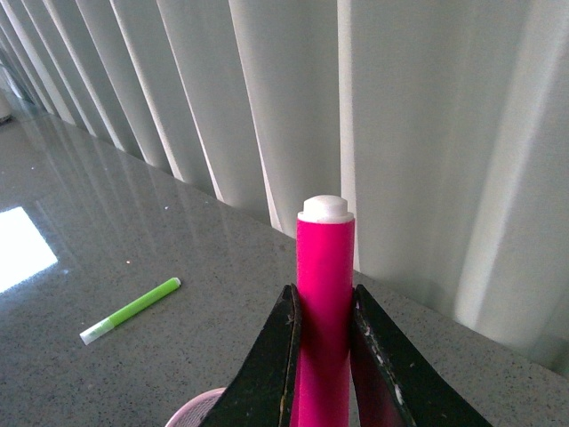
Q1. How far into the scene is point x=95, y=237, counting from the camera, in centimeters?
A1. About 62.1 cm from the camera.

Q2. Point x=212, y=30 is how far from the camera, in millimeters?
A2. The depth is 457 mm.

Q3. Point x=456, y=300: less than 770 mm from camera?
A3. Yep.

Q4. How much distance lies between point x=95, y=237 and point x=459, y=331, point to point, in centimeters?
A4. Straight line: 58.4 cm.

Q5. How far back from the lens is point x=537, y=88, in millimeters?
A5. It's roughly 225 mm from the lens.

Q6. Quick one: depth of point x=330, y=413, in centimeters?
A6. Approximately 9.6 cm.

